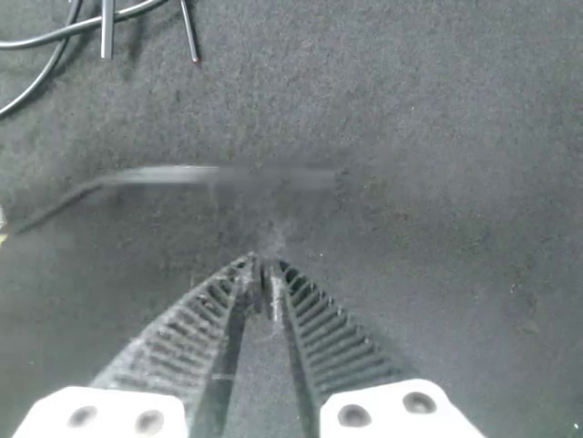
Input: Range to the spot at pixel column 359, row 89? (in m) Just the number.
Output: 0.194
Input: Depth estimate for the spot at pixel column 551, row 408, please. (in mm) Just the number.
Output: 204
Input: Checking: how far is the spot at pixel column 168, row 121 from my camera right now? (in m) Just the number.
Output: 0.195
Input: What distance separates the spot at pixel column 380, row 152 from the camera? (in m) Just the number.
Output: 0.196
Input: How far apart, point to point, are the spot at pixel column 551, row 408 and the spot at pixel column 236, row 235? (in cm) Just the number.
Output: 17.8
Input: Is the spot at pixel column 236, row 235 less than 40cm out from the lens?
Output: Yes.
